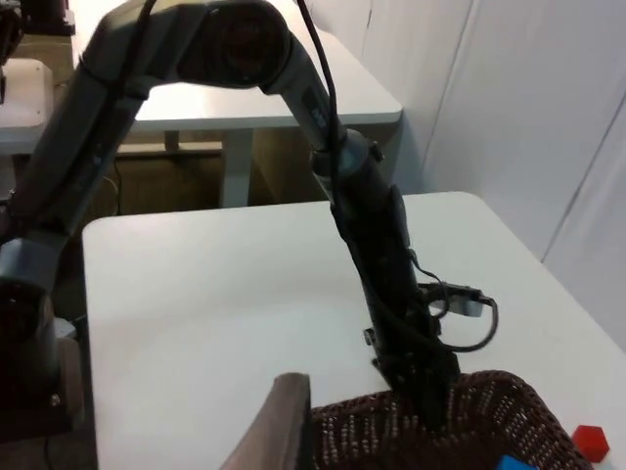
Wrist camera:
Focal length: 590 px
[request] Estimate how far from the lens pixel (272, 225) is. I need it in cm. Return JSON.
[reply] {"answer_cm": 93.5}
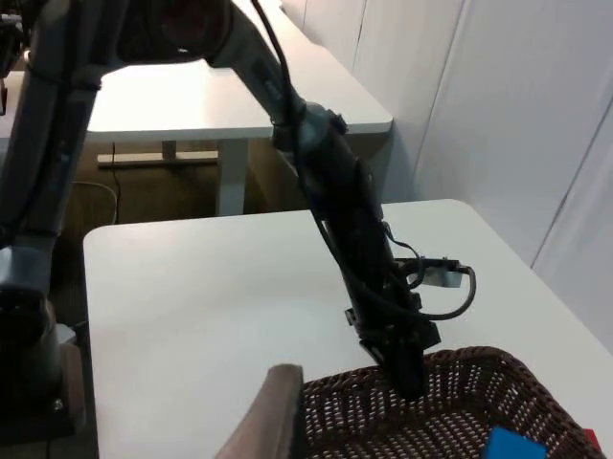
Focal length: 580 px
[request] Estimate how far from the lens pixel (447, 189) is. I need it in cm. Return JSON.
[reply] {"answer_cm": 117.2}
